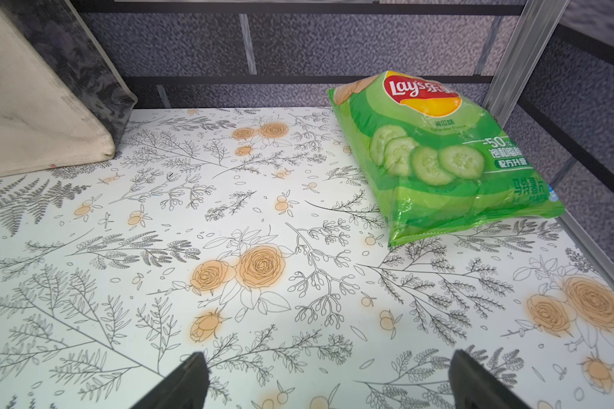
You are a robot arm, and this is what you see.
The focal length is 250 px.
Query: Can you tell me the distance from the gripper's fingers to the green crisp bag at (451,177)?
A. 1 inch
B. 7 inches
C. 2 inches
D. 4 inches
Result: B
